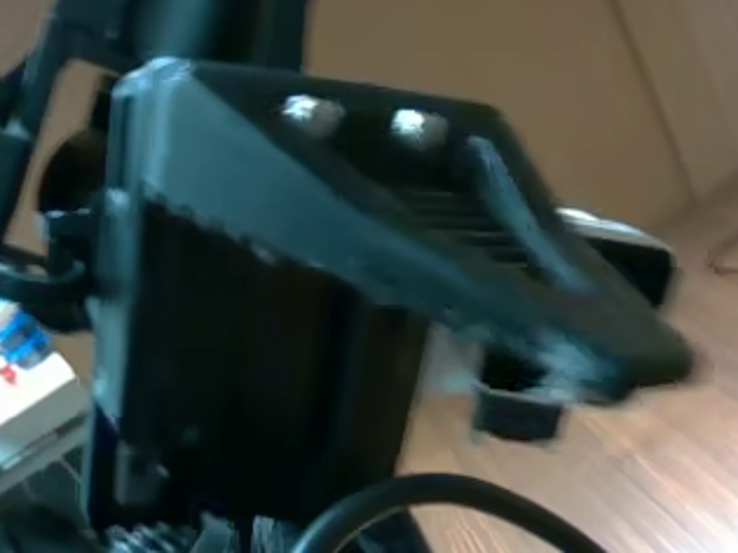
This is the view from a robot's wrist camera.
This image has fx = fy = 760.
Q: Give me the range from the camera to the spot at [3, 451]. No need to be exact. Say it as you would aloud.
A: ninety-two inches
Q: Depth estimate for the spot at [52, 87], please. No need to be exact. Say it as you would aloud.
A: seven inches
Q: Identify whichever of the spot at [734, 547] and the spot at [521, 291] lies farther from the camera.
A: the spot at [734, 547]
